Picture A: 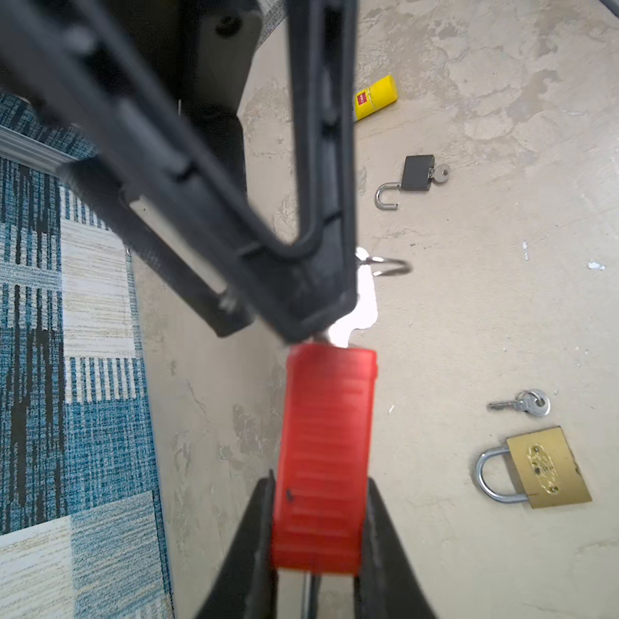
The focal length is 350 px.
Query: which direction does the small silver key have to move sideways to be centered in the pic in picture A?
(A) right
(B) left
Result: B
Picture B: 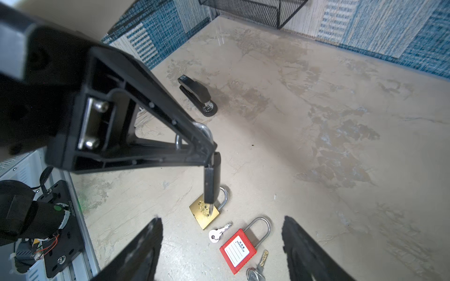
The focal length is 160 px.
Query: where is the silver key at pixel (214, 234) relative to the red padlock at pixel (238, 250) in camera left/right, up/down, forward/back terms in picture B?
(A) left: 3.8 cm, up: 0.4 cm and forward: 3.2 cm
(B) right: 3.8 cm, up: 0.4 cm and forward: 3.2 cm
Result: A
